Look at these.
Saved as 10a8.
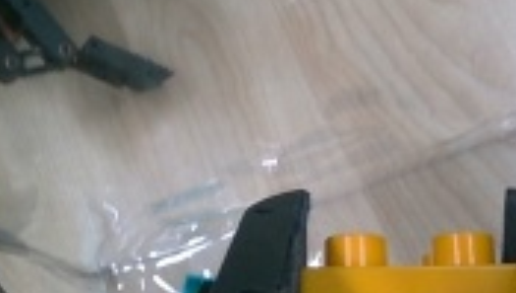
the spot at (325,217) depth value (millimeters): 282
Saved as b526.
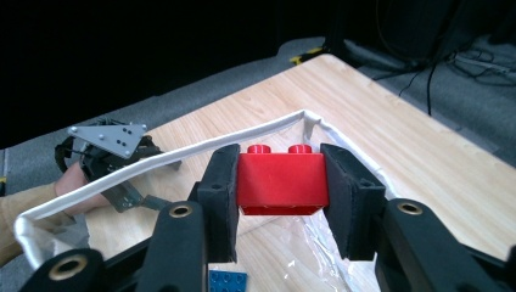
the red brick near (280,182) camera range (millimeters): 96
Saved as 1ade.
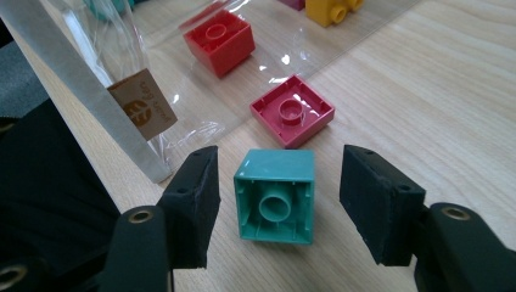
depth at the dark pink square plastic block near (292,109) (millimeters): 140
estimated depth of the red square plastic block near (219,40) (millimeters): 154
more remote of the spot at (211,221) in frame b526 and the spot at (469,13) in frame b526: spot at (469,13) in frame b526
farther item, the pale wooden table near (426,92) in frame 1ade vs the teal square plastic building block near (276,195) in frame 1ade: pale wooden table
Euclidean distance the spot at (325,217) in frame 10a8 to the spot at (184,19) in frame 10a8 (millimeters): 127
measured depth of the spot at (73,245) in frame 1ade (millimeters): 221
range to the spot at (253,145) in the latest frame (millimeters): 144
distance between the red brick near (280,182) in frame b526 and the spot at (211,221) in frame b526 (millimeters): 31
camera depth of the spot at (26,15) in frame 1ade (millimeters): 72
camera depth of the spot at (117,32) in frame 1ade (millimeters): 209
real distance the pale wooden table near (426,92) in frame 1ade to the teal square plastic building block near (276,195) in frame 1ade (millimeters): 103
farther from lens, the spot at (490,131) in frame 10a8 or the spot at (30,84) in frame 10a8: spot at (30,84) in frame 10a8
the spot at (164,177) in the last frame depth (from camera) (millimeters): 141
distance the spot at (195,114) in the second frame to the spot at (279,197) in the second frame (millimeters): 475
